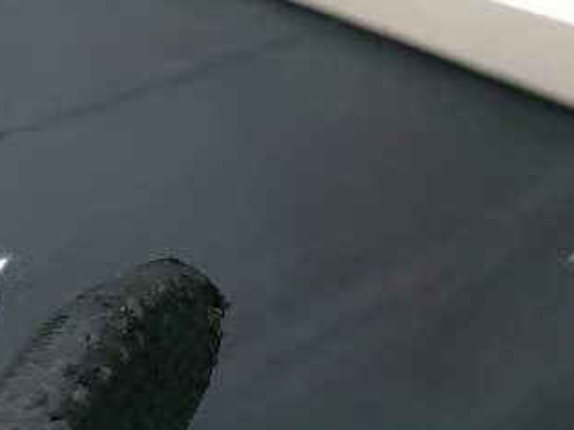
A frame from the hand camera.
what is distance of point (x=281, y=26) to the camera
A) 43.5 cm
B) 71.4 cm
A)
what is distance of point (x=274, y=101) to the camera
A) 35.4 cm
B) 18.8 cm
A)
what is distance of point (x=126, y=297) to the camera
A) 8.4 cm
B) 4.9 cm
A)
